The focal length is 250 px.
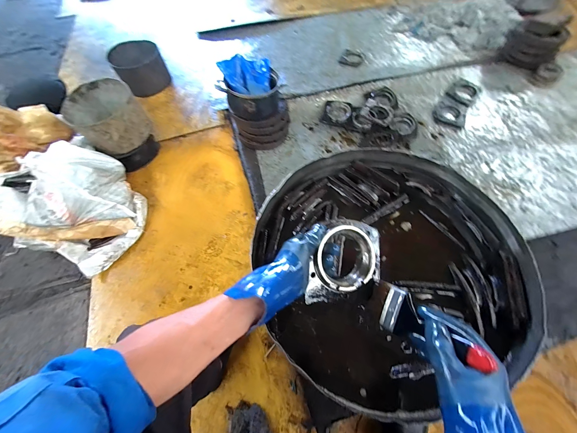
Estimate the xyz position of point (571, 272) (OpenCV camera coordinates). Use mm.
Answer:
(1036, 205, 909)

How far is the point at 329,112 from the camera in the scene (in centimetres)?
127.1

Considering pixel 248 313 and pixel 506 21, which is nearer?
pixel 248 313

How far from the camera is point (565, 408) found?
0.735 metres

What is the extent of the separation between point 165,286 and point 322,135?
97.4 centimetres

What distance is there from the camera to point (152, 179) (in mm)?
1179

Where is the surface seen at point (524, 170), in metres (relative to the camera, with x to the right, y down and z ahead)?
(1.045, -0.203, 1.099)

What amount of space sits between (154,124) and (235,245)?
889mm

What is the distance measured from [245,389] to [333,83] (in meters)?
1.487

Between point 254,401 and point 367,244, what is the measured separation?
63.4 cm

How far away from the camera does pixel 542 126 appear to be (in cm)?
117.6

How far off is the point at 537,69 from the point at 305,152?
1337 mm

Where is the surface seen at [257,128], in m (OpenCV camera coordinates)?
(-0.135, -0.383, 1.088)

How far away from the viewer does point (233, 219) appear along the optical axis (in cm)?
106.0

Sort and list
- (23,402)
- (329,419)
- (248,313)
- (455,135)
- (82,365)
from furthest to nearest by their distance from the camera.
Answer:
(455,135) → (329,419) → (248,313) → (82,365) → (23,402)

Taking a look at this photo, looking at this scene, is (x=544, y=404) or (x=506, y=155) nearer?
(x=544, y=404)

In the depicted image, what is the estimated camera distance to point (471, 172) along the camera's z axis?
3.590 feet

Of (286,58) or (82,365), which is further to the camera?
(286,58)

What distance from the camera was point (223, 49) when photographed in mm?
1699

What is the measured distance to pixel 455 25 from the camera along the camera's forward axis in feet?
5.145

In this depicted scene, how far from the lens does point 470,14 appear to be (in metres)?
1.542

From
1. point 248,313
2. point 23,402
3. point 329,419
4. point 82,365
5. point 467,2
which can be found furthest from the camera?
point 467,2

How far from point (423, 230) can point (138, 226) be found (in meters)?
1.070
